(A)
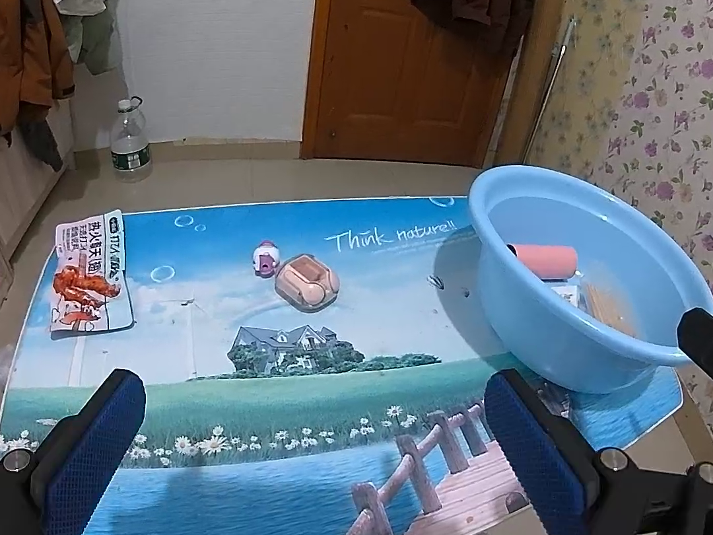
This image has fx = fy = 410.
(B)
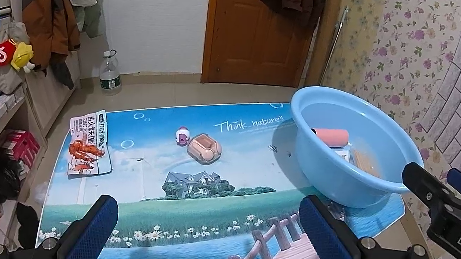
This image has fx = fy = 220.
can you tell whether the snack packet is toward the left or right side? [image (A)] left
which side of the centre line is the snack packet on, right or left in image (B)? left
